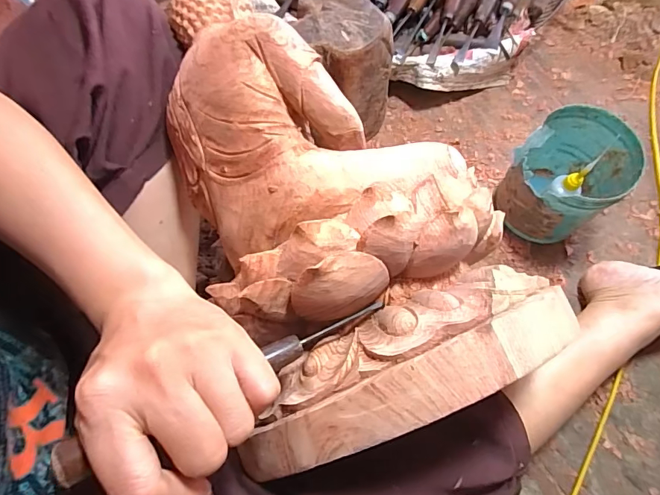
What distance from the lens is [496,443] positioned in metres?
0.290

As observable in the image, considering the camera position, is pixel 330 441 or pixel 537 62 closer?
pixel 330 441

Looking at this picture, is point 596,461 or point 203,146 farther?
point 596,461

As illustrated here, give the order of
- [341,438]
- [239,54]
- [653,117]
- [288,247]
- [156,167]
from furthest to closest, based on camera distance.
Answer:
[653,117] > [156,167] > [239,54] > [288,247] > [341,438]

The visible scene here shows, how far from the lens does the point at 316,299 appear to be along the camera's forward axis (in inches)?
9.17

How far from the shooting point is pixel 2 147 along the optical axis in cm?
26.3

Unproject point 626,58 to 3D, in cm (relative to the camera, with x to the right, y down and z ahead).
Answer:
(43.1, -27.5, 58.1)

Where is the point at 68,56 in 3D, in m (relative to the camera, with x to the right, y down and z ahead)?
(-0.189, -0.140, 0.321)

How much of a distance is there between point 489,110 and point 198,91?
41.0 cm

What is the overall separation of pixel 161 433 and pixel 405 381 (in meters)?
0.107

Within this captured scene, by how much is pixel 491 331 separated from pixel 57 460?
0.646 feet

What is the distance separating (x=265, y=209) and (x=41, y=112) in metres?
0.181

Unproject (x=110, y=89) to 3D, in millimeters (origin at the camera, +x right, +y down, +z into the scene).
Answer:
(-157, -114, 315)

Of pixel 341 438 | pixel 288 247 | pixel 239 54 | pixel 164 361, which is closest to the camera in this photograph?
pixel 164 361

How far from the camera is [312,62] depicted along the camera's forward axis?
0.927 feet

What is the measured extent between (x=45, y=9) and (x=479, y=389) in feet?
1.283

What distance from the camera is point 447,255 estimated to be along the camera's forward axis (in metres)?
0.245

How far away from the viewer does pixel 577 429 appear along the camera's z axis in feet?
1.380

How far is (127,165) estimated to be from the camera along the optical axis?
0.339 meters

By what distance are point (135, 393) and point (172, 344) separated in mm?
24

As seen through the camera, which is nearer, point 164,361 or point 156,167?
point 164,361

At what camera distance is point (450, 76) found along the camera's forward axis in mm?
521

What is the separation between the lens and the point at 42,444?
296 mm
